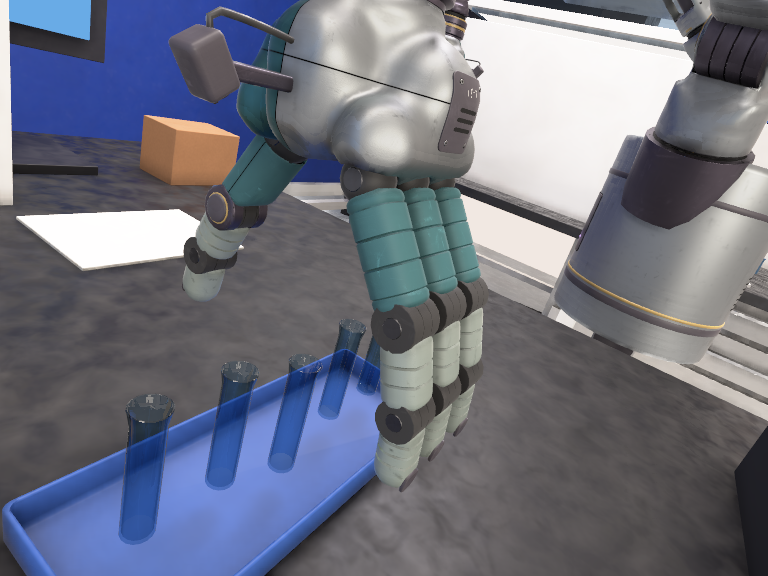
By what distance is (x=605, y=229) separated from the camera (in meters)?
1.014

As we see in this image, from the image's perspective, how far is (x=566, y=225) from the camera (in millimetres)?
1892

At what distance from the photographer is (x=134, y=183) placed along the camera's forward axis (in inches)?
41.15

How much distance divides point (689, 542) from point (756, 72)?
0.715 metres

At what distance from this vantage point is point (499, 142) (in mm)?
2207

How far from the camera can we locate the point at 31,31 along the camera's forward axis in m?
0.915

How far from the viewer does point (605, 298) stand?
1003 mm

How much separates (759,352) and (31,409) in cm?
269.8

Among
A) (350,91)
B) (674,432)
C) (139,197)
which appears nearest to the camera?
(350,91)

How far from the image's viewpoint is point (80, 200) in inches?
34.23

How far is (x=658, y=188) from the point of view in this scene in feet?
2.921

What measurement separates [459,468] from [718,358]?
2.341 m

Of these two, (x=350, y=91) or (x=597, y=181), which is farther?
(x=597, y=181)

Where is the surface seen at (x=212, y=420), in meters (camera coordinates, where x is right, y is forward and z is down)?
(-0.157, 0.430, 0.121)

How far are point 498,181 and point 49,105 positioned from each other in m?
2.567

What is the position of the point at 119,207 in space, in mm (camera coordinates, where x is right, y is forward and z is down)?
(-502, 891, -153)

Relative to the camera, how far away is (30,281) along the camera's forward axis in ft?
1.921

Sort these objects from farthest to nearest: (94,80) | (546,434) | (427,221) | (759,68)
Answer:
(94,80) > (759,68) > (546,434) > (427,221)

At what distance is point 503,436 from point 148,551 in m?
0.388

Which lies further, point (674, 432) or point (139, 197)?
point (139, 197)

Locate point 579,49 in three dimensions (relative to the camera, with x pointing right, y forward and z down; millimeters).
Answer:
(816, 1960, -995)

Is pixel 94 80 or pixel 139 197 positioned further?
pixel 94 80

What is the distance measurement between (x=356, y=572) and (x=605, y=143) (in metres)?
2.045
